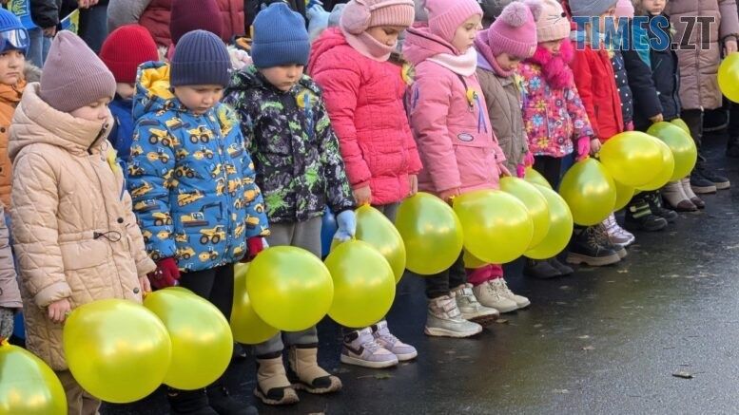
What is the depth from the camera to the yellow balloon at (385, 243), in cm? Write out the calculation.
Edges: (356, 211), (405, 267)
Physical size across the line of sight ≈ 36.1 cm
Size in pixels = √((405 - 356)² + (267 - 211)²) = 74 px
Focal length ≈ 1210 px
Depth = focal length × physical size / size in pixels = 1210 × 36.1 / 74 = 590.3 cm
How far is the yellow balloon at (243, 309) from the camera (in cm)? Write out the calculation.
Edges: (234, 266), (266, 341)
Physical size across the line of sight ≈ 36.5 cm
Size in pixels = √((266 - 234)² + (341 - 266)²) = 82 px
Depth = focal length × physical size / size in pixels = 1210 × 36.5 / 82 = 538.6 cm
